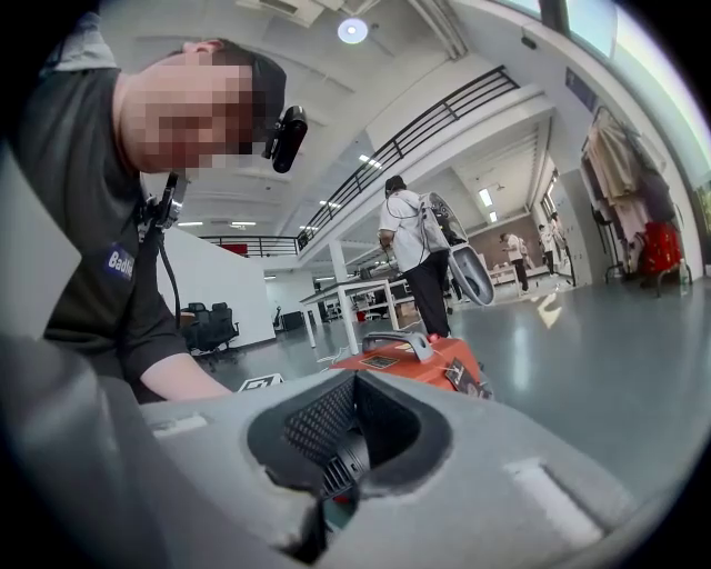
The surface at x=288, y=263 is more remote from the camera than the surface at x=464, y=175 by 3.04 meters.
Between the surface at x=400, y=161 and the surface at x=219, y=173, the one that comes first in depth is the surface at x=400, y=161.
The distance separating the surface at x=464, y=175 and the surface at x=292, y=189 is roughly 6.15 meters.
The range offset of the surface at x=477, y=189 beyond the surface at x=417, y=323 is 0.94 meters.
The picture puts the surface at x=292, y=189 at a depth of 6.07 meters.
